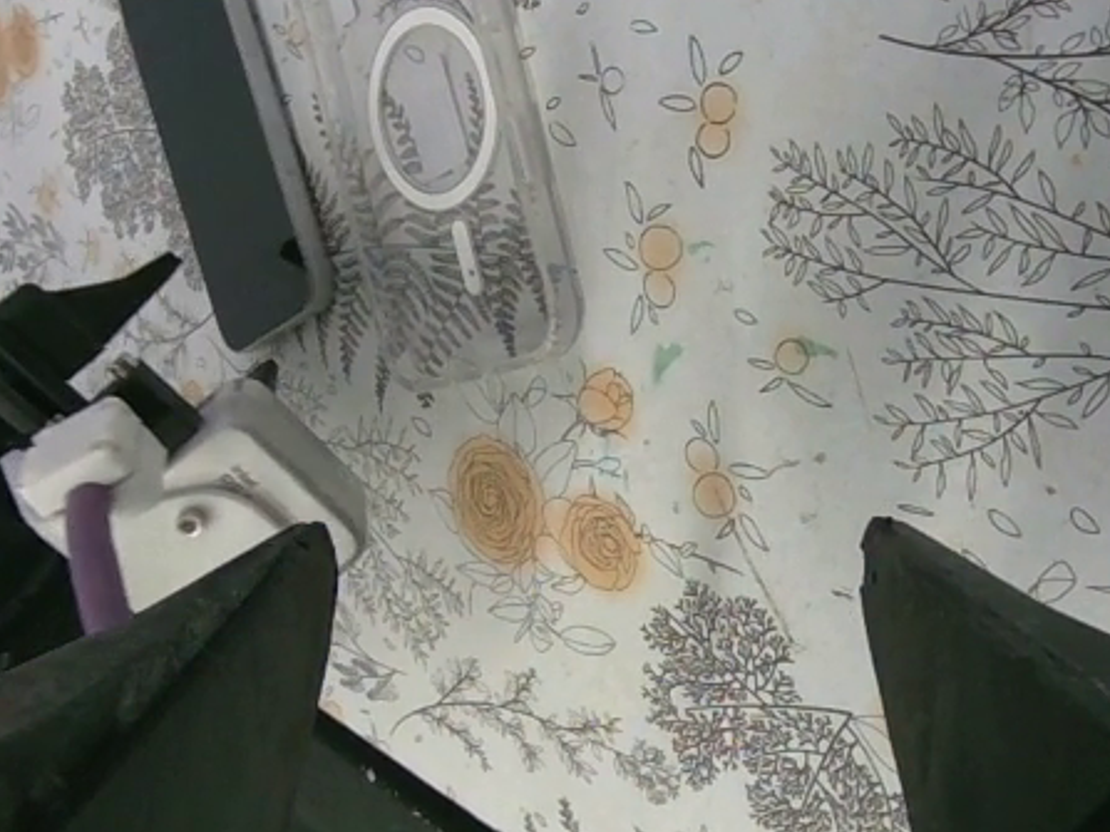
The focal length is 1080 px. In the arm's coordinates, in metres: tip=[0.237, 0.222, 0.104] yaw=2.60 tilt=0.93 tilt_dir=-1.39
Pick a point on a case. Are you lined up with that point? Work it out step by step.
Case: at (440, 175)
Going straight down, the gripper lands at: (922, 416)
Error right in the picture ≈ -0.146 m
Error up in the picture ≈ 0.049 m
Picture right, in the arm's axes = (cos(yaw), sin(yaw)) = (cos(2.60), sin(2.60)) = (-0.857, 0.516)
Picture up, in the arm's axes = (-sin(yaw), cos(yaw)) = (-0.516, -0.857)
Move = error right × picture right + error up × picture up = -0.146 × (-0.857, 0.516) + 0.049 × (-0.516, -0.857) = (0.100, -0.117) m
Target = tip + move = (0.237, 0.222) + (0.100, -0.117) = (0.337, 0.105) m
Distance to move = √(0.100² + (-0.117)²) = 0.154 m
Lined up (within 0.02 m)? 0.154 ≥ 0.02, so no
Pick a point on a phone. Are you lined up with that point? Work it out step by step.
Phone: at (229, 145)
Going straight down, the gripper lands at: (922, 416)
Error right in the picture ≈ -0.243 m
Error up in the picture ≈ 0.059 m
Picture right, in the arm's axes = (cos(yaw), sin(yaw)) = (cos(2.60), sin(2.60)) = (-0.857, 0.516)
Picture up, in the arm's axes = (-sin(yaw), cos(yaw)) = (-0.516, -0.857)
Move = error right × picture right + error up × picture up = -0.243 × (-0.857, 0.516) + 0.059 × (-0.516, -0.857) = (0.178, -0.176) m
Target = tip + move = (0.237, 0.222) + (0.178, -0.176) = (0.415, 0.046) m
Distance to move = √(0.178² + (-0.176)²) = 0.250 m
Lined up (within 0.02 m)? 0.250 ≥ 0.02, so no
